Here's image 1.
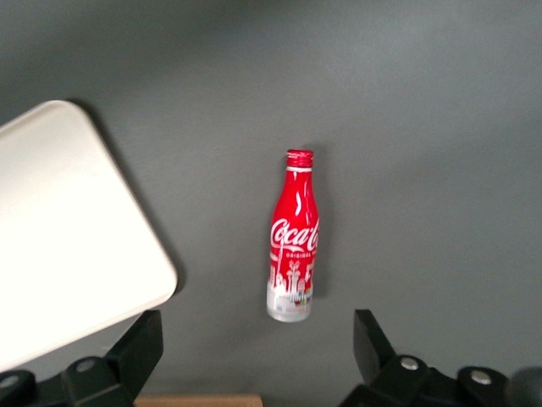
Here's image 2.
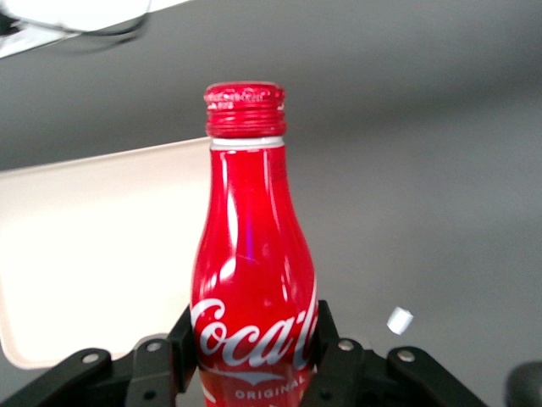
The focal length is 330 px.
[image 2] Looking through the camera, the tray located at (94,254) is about 42.2 cm away.
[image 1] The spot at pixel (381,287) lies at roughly 39.1 cm from the camera.
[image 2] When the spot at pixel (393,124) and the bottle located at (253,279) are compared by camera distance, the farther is the spot at pixel (393,124).
